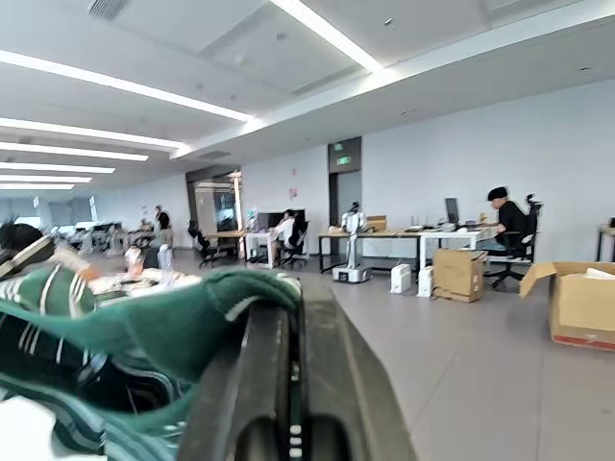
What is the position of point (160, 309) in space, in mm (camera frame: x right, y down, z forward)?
(-36, 15, 74)

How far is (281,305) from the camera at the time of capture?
74 millimetres

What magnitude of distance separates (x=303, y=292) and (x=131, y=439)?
91mm

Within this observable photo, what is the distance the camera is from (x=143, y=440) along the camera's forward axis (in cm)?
10.4

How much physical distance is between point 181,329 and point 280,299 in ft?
0.09

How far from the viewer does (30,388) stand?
11.4cm

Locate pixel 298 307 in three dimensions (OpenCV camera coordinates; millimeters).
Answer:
(-2, 14, 74)

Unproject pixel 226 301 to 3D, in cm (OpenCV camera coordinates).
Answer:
(-1.9, 1.2, 7.2)

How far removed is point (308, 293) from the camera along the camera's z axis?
78mm

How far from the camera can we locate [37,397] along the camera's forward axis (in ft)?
0.38

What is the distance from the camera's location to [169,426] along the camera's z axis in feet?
0.31

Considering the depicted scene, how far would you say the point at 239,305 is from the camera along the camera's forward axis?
72mm

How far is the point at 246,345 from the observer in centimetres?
6.4

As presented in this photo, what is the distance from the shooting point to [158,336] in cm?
7.6
